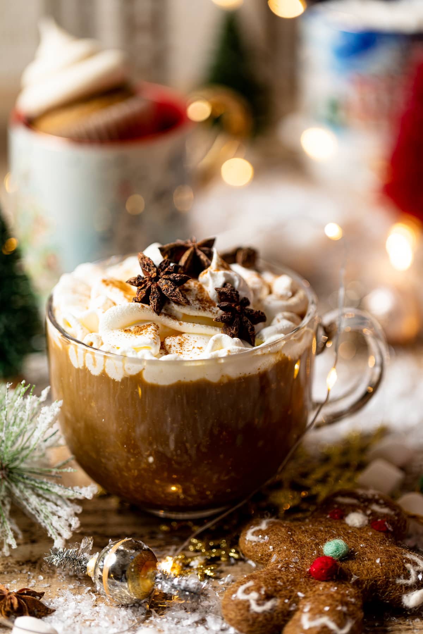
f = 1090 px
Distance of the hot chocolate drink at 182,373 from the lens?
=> 38.3 cm.
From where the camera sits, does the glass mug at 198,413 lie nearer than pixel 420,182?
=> Yes.
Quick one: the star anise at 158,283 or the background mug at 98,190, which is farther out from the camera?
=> The background mug.
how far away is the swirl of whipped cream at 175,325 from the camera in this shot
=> 40.2 cm.
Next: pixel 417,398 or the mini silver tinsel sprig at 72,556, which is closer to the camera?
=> The mini silver tinsel sprig at 72,556.
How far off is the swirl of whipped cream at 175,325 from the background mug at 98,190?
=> 16.5 cm.
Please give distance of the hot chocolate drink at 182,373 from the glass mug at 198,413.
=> 1.8 cm.
